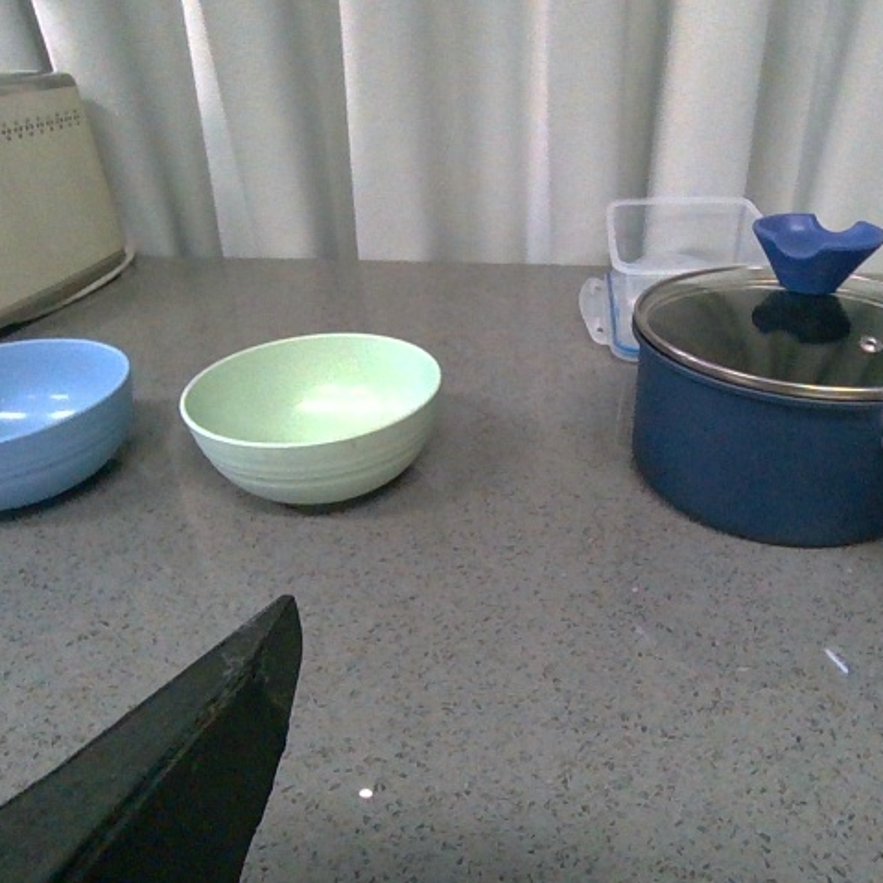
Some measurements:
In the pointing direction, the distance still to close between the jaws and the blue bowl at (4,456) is 0.22 metres.
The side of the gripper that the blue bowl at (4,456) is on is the left.
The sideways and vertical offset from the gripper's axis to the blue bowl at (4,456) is 0.26 metres to the left and 0.10 metres down.
